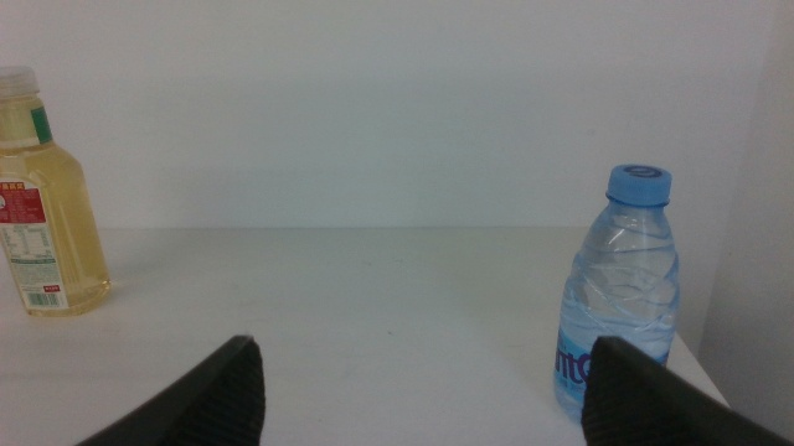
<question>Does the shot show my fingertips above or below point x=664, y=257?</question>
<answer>below</answer>
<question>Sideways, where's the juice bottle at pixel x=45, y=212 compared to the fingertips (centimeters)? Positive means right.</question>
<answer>-28.9</answer>
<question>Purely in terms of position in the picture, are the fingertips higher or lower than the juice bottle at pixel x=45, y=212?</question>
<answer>lower</answer>
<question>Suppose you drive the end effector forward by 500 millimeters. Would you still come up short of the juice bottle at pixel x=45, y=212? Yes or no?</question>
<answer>no</answer>
